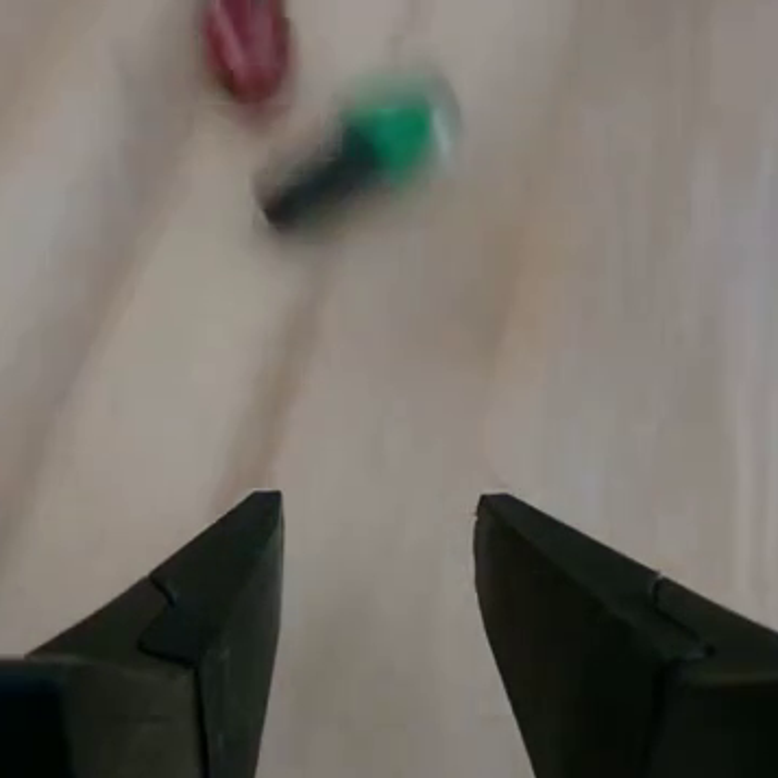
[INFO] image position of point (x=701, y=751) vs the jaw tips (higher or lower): lower
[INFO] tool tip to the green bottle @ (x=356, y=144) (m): 0.11
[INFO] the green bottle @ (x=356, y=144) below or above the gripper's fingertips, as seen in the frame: above
